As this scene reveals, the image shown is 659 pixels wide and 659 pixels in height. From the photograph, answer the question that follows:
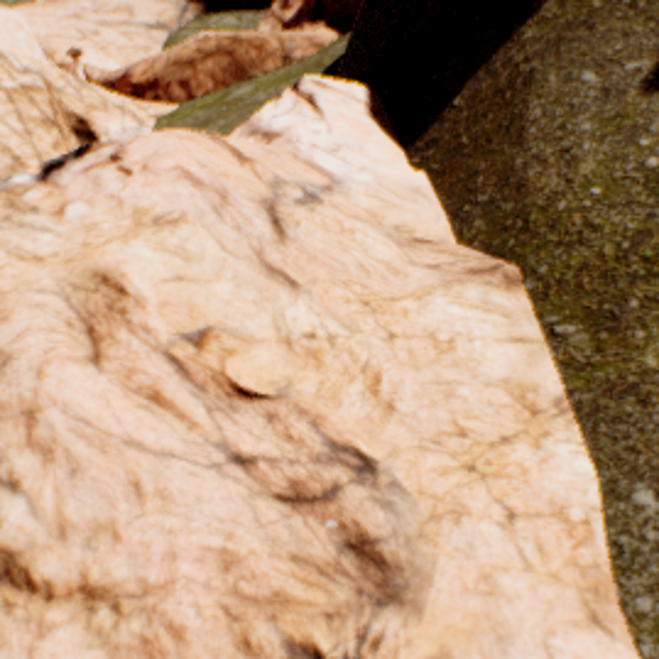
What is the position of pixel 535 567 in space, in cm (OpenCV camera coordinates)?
(88, 104, 333)

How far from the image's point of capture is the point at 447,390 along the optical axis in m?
4.03

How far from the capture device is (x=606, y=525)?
11.5ft

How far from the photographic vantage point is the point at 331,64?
2218 cm

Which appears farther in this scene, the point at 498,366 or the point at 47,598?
the point at 498,366

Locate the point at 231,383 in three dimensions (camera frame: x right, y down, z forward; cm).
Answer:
(-47, 27, 368)

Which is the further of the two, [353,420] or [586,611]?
[353,420]

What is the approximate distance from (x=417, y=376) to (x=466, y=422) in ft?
1.23

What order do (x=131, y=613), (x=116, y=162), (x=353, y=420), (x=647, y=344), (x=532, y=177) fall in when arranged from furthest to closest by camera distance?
(x=532, y=177), (x=116, y=162), (x=647, y=344), (x=353, y=420), (x=131, y=613)

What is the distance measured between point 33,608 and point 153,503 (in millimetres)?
620

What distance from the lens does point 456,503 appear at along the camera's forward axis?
3.50 meters

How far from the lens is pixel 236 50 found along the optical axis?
24.7 metres

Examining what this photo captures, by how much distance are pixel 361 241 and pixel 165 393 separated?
197 centimetres

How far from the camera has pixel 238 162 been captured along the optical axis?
510 centimetres

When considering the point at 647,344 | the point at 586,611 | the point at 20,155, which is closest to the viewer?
the point at 586,611

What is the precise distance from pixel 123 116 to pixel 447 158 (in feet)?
62.6

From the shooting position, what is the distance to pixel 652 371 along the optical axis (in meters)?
3.96

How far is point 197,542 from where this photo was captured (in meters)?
3.10

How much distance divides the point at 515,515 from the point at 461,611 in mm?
584

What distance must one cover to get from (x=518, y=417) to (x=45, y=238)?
2.59 metres

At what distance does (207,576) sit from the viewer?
9.96ft

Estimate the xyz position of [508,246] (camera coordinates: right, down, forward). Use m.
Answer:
(1.12, -0.49, 5.13)

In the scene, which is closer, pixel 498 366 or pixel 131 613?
pixel 131 613
